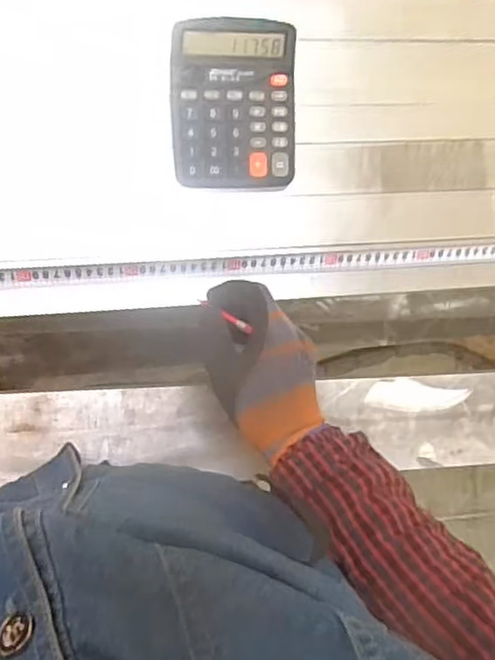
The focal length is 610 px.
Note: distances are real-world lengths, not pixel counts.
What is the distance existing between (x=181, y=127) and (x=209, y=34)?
0.083m

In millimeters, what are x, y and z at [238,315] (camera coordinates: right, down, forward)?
(-8, -12, 512)

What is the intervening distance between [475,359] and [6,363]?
1.103 meters

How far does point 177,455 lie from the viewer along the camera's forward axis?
59.9 cm

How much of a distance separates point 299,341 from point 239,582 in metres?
0.300

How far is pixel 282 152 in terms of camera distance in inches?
23.51

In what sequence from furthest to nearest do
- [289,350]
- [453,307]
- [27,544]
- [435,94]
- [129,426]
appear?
[453,307]
[435,94]
[129,426]
[289,350]
[27,544]

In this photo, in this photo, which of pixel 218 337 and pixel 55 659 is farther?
pixel 218 337

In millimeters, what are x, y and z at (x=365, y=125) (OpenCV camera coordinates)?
(120, -208, 649)

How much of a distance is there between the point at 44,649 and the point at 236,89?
0.504 m

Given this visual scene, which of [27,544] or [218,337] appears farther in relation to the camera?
[218,337]

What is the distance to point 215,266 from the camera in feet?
1.955

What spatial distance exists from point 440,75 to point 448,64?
0.044 ft

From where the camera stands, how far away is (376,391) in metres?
0.641

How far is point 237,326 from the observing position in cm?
51.2

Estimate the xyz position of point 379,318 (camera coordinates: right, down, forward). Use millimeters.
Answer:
(167, -14, 791)

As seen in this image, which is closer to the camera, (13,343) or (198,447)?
(198,447)

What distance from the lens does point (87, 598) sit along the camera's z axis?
9.09 inches

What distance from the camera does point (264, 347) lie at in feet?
1.644

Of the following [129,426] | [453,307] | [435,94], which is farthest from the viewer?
[453,307]

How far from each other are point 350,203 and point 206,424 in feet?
0.895

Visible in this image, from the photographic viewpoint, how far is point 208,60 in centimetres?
57.4

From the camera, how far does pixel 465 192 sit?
659mm
